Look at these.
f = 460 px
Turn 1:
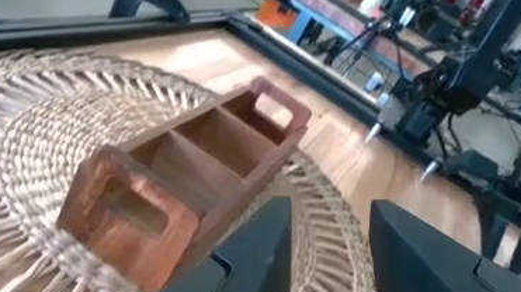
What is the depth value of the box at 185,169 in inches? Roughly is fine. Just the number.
13
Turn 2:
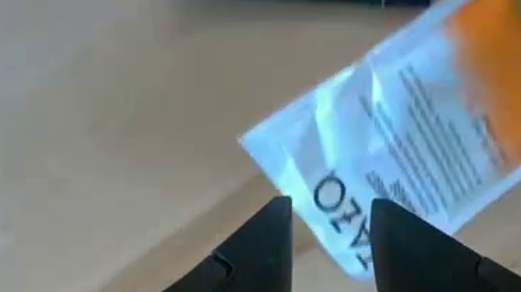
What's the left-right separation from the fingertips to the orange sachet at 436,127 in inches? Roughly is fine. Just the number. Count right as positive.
+1
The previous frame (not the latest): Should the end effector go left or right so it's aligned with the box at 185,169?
left
